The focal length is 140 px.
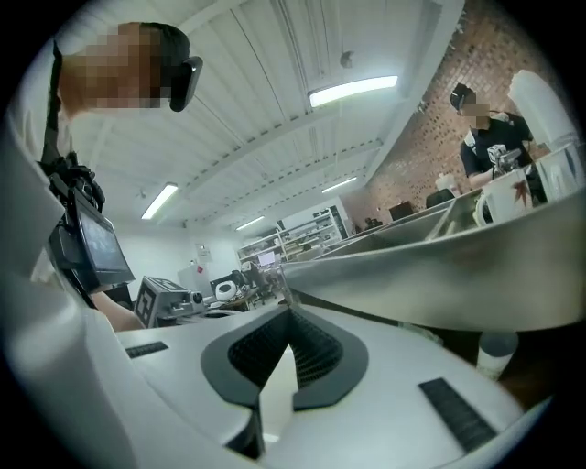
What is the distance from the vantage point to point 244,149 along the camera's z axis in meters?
1.835

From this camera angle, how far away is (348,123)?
1.642 meters

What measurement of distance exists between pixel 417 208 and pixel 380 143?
54.44 inches

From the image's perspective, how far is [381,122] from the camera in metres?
1.650

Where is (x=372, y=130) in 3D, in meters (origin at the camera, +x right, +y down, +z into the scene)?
(1.324, -1.757, 1.839)

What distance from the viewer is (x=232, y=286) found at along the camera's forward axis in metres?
1.791

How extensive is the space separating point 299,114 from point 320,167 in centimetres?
114.5

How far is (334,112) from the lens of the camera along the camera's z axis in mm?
1422

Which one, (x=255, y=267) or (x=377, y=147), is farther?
(x=255, y=267)

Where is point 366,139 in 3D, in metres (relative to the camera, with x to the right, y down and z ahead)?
(1.323, -1.721, 2.066)

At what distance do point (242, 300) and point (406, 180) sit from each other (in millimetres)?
3063

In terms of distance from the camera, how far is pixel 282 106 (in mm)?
1367

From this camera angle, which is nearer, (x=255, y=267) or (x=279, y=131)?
(x=279, y=131)

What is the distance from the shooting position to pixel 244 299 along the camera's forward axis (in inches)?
64.57

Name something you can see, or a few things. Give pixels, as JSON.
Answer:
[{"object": "dark shirt", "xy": [490, 138]}]

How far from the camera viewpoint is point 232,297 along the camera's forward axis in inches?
65.93

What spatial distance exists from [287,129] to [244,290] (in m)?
2.352
